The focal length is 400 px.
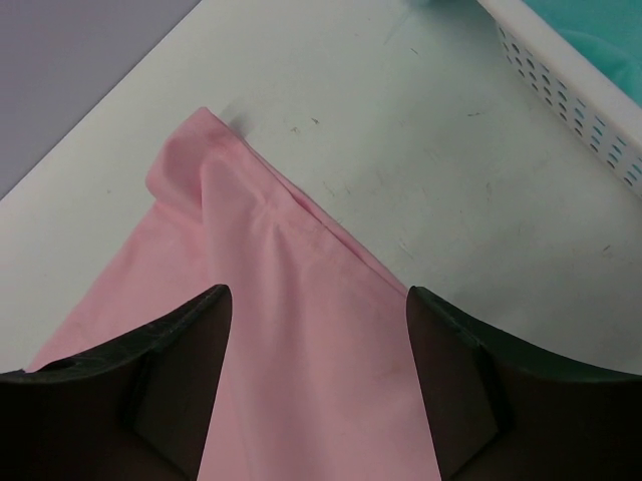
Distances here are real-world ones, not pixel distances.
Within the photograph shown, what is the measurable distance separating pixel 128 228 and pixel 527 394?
1.067ft

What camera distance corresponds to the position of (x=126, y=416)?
0.072 m

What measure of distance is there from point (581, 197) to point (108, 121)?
37.3 cm

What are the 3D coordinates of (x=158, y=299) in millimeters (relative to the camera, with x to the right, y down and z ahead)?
(-120, 45, 296)

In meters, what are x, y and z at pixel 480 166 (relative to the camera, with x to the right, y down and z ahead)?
(0.094, -0.042, 0.229)

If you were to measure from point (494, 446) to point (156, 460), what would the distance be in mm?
69

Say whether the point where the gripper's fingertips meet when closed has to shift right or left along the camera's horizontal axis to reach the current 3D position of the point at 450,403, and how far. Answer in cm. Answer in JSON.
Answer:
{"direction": "right", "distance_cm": 3.6}

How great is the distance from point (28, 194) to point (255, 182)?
25.7cm

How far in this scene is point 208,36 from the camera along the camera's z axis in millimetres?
330

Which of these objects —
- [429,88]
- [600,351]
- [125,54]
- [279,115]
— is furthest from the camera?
[125,54]

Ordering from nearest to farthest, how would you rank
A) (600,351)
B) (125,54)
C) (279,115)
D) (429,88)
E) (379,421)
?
(600,351) < (379,421) < (429,88) < (279,115) < (125,54)

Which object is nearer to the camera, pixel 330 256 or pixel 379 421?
pixel 379 421

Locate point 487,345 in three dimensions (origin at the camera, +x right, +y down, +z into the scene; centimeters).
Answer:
(3.7, 2.3, 8.5)

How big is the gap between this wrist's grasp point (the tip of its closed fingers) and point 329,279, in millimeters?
103

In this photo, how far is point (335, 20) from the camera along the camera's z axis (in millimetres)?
285

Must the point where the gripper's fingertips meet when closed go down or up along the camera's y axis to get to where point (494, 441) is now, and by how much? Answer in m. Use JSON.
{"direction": "down", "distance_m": 0.019}

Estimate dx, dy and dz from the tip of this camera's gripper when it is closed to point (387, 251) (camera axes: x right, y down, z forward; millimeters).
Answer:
(45, -12, 92)

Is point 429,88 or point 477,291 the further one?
point 429,88

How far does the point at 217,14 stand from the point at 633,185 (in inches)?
12.69

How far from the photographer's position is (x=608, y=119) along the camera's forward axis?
0.135 metres

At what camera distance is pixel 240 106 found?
30.4 cm

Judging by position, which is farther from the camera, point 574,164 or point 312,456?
point 312,456

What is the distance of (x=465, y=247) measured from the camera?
224 millimetres

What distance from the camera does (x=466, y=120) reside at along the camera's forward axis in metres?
0.237

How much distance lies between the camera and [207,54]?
1.072ft

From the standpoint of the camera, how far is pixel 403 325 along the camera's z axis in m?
0.230

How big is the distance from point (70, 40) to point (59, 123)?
0.285 ft
